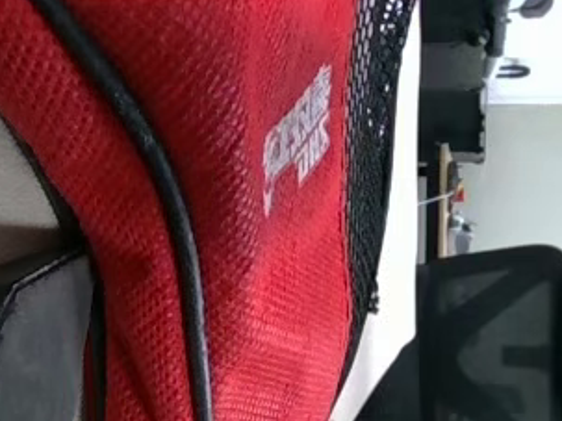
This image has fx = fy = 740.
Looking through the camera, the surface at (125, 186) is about 8.9 centimeters away.
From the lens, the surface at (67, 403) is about 8.8 centimeters away.
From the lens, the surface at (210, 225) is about 9.6 centimeters away.
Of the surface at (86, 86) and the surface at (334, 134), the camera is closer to the surface at (86, 86).
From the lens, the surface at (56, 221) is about 9.8 centimeters away.
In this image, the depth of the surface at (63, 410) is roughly 8.8 centimeters.
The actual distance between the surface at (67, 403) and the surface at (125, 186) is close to 2.7 centimeters.
